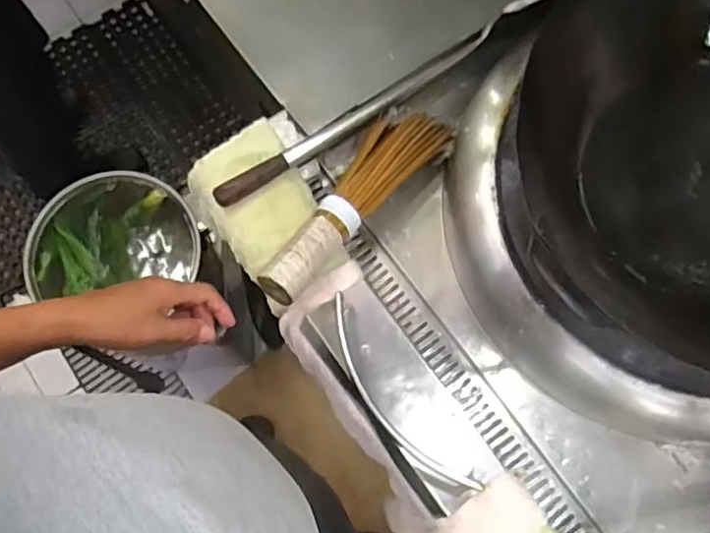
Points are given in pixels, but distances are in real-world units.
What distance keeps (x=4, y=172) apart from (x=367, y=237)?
1224 mm

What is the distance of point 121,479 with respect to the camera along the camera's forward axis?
0.306 m

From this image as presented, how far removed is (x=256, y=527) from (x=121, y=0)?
1691 mm

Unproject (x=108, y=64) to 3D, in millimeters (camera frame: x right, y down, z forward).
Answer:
(-666, -544, 1618)

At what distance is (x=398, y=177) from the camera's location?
70.4cm

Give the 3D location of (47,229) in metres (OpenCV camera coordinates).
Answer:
(-0.488, -0.058, 0.934)

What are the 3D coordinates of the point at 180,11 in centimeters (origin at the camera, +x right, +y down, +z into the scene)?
(-47.4, -68.9, 163.9)

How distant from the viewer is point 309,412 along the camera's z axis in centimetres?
136.0

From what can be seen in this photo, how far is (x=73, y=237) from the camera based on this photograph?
930mm

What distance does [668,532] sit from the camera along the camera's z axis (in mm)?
658

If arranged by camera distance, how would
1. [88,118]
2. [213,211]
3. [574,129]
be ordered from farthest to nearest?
[88,118] > [213,211] > [574,129]

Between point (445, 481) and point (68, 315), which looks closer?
point (68, 315)

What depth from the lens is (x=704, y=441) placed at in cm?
66.7

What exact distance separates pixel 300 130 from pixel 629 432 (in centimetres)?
51.7

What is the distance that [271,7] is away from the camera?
2.573 feet

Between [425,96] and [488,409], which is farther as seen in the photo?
[425,96]

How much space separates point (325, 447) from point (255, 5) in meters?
0.943

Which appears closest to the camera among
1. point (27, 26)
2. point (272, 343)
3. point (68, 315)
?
point (68, 315)

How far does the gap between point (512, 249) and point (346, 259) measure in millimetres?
181

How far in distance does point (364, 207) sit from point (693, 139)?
0.337 meters

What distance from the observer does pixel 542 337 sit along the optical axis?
25.24 inches

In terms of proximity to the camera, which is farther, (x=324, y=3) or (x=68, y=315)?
(x=324, y=3)

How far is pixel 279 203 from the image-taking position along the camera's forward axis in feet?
2.297
